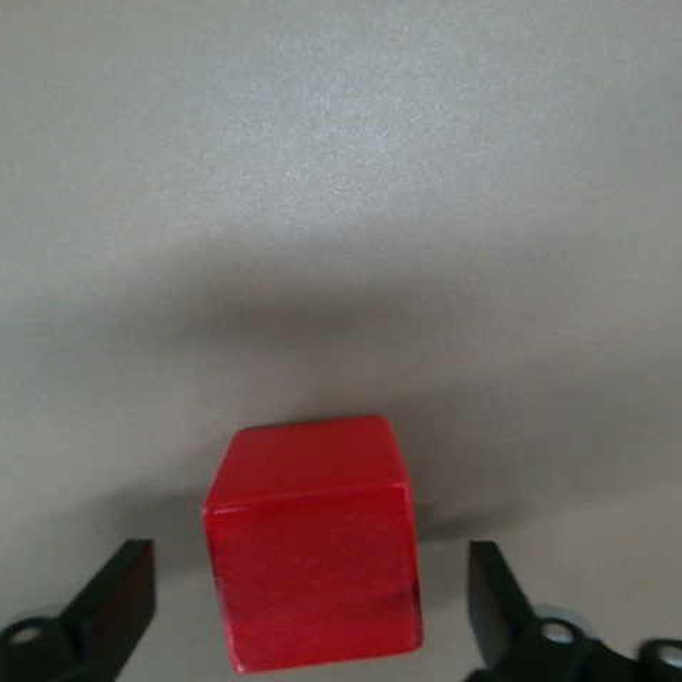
how far the red block from gripper fingers
A) 2.2 inches
B) 3.4 inches
C) 1.5 inches
=> C)
